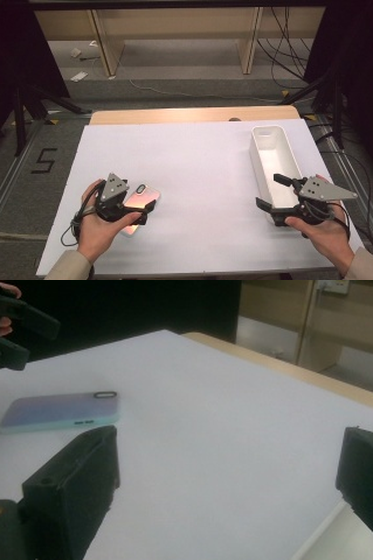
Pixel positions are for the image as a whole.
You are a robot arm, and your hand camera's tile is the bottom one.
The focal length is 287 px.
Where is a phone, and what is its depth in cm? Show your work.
Location: (58, 410)
Edge pixels: (5, 416), (119, 407)
Size in pixels = sqrt((119 - 5)**2 + (416 - 407)**2) = 114 px
Real size ~ 15.0 cm
Depth = focal length * real size / size in pixels = 287 * 15.0 / 114 = 37.8 cm
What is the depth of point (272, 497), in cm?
27.2
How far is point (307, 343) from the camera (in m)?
1.797
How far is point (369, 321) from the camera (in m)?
1.490
